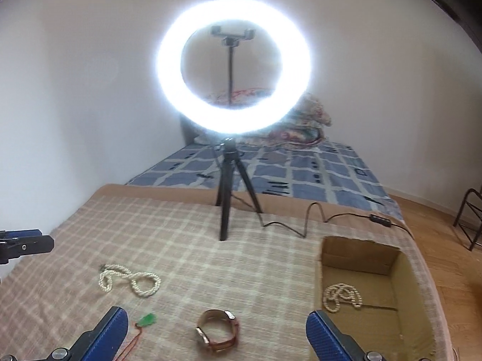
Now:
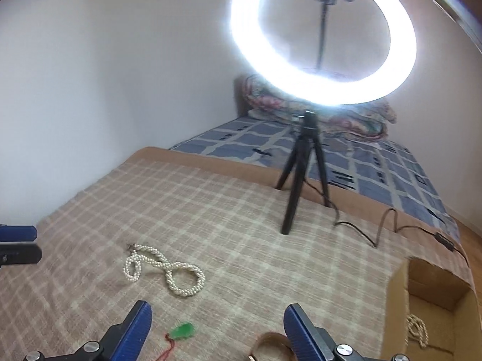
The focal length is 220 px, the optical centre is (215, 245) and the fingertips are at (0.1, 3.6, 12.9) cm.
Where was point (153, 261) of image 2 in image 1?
[120, 274]
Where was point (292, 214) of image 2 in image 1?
[226, 224]
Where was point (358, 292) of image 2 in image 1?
[287, 273]
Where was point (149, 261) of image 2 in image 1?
[117, 275]
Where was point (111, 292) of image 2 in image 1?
[92, 301]
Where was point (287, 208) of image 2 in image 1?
[221, 220]
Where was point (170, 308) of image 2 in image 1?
[137, 306]
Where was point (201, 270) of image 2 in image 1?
[157, 276]
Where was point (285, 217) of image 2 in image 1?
[221, 227]
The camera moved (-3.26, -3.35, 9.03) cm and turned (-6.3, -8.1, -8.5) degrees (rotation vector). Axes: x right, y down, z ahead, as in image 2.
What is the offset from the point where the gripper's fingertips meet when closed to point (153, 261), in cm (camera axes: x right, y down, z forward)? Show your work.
Match in image 1: (120, 274)
Lens distortion: small
With the camera's turn undone = (120, 274) rotated by (6.3, 8.1, 8.5) degrees = (154, 238)
Parallax in y = 238 - 261 = -23 px
Pixels from centre = 238 - 245 = -7 px
Depth = (focal length * move down - pixels from centre * move ahead) / parallax = (220 * (-3.35) - (-7) * 9.03) / (-23) = (-737 - (-63.21)) / (-23) = -673.79 / (-23) = 29.3 cm
Right of the camera ≈ -8.6 cm
Down from the camera ≈ 2.2 cm
Offset = (right, down, depth) - fingertips = (-8.6, 2.2, 29.3) - (0.1, 3.6, 12.9) = (-8.7, -1.4, 16.4) cm
Is that point where the fingertips would close? no
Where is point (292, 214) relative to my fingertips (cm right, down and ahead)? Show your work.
Match in image 1: (226, 224)
Lens distortion: too large to triangulate
Depth by eye ≈ 34.2 cm
Right of the camera ≈ 12.6 cm
Down from the camera ≈ -4.9 cm
Offset = (right, down, depth) - fingertips = (12.6, -4.9, 34.2) - (0.1, 3.6, 12.9) = (12.5, -8.5, 21.3) cm
Is that point where the fingertips would close? no
